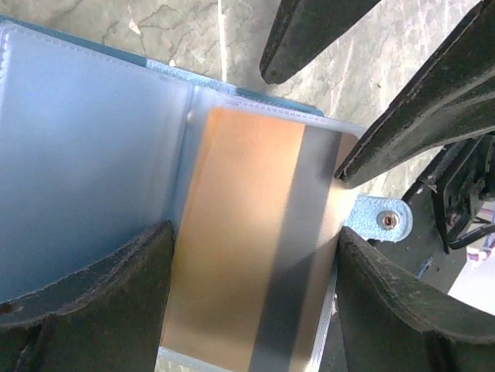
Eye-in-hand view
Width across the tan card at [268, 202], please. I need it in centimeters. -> Roughly 5.3cm.
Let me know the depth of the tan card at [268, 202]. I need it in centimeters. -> 14.2cm or so.
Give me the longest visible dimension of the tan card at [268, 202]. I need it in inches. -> It's about 3.3in long.
